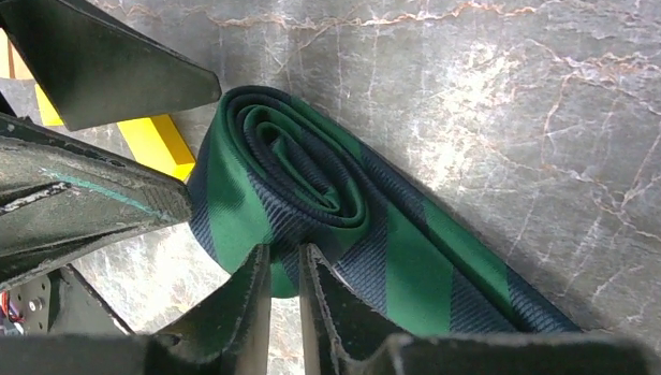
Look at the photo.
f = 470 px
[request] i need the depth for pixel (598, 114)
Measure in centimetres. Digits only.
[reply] 13.1
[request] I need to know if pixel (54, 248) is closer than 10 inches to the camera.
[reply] yep
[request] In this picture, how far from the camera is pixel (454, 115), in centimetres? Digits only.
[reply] 15.3
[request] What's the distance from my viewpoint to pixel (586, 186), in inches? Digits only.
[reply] 5.3
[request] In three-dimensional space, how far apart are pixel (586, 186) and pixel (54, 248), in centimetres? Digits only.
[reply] 15.8
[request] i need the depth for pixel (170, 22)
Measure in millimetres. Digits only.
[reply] 224
